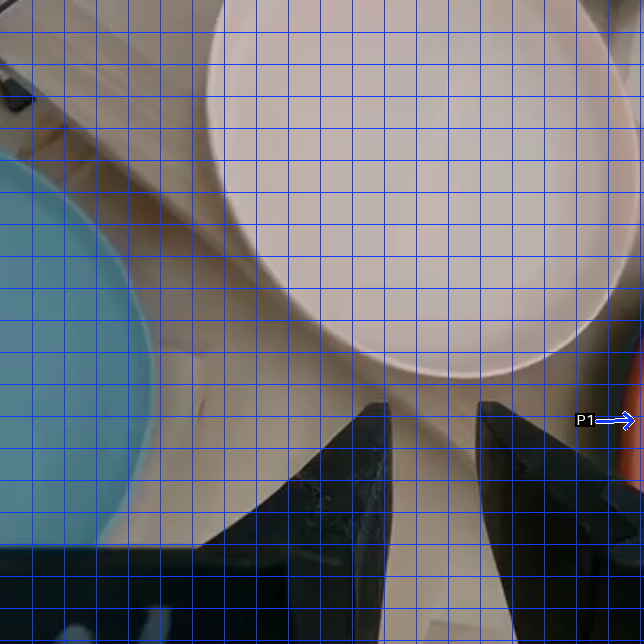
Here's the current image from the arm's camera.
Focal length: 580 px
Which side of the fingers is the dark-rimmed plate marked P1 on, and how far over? Right: 8.9 centimetres
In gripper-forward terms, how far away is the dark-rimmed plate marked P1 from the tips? About 11.2 centimetres
